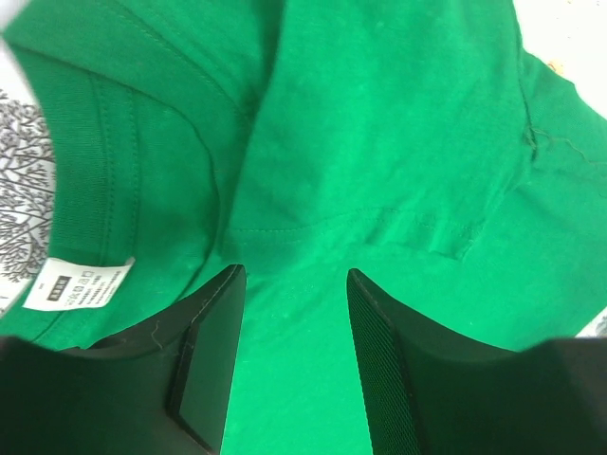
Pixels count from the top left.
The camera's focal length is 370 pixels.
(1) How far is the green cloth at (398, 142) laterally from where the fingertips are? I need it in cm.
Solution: 4.7 cm right.
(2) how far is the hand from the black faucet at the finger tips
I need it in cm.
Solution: This photo doesn't show any black faucet.
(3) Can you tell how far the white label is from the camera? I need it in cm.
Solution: 13.6 cm.
